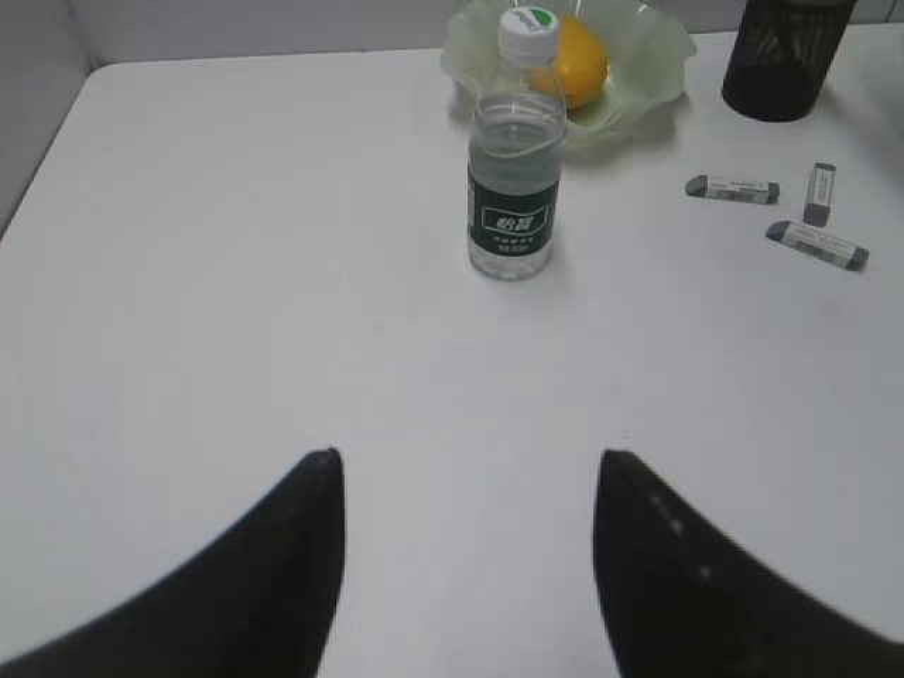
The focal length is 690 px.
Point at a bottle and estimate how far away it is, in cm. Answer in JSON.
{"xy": [514, 182], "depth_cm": 41.6}
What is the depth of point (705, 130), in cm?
59.3
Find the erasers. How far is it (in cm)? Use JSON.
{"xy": [732, 189], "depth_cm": 52.5}
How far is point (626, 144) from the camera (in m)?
0.583
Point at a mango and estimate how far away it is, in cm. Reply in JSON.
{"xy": [579, 60], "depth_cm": 56.9}
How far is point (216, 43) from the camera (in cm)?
67.8
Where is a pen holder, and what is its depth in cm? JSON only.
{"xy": [784, 57], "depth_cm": 56.0}
